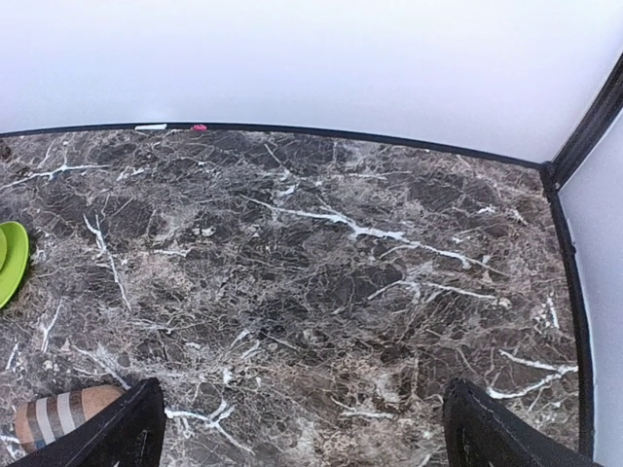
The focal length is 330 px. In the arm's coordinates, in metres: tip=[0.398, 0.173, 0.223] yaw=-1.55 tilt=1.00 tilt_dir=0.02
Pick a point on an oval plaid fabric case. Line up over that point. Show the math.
Oval plaid fabric case: at (46, 418)
Spot straight below the gripper: (305, 413)
Gap right in the image ≈ -0.254 m
Gap up in the image ≈ -0.041 m
Image right, in the arm's axes = (cos(yaw), sin(yaw)) = (cos(-1.55), sin(-1.55)) = (0.021, -1.000)
Image up, in the arm's axes = (-sin(yaw), cos(yaw)) = (1.000, 0.021)
Move = gap right × image right + gap up × image up = -0.254 × (0.021, -1.000) + (-0.041) × (1.000, 0.021) = (-0.046, 0.253) m
New position = tip + move = (0.398, 0.173) + (-0.046, 0.253) = (0.352, 0.426) m
Distance to move = √((-0.046)² + 0.253²) = 0.257 m
Lined up before moving (within 0.02 m)? 0.257 ≥ 0.02, so no
